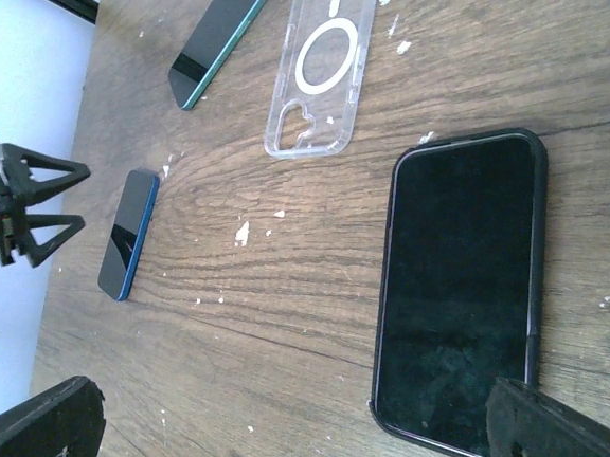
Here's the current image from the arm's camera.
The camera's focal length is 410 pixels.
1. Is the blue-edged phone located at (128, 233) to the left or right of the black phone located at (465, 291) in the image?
left
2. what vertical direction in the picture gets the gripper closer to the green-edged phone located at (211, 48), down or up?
up
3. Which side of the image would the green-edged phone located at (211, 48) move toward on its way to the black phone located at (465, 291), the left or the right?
right
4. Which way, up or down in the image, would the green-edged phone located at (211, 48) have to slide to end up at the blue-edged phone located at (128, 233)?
down
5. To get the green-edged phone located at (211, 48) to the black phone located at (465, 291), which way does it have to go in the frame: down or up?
down
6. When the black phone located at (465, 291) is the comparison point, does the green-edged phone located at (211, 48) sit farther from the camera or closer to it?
farther
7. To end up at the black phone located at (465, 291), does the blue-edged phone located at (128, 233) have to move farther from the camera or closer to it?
closer
